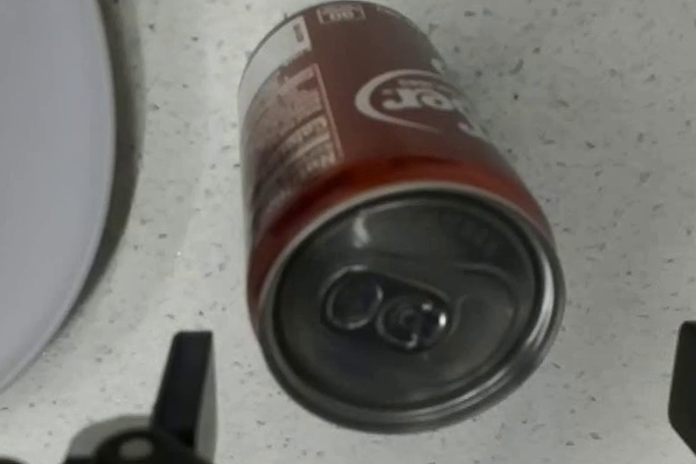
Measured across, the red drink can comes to 4.9cm.
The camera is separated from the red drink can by 15.2cm.
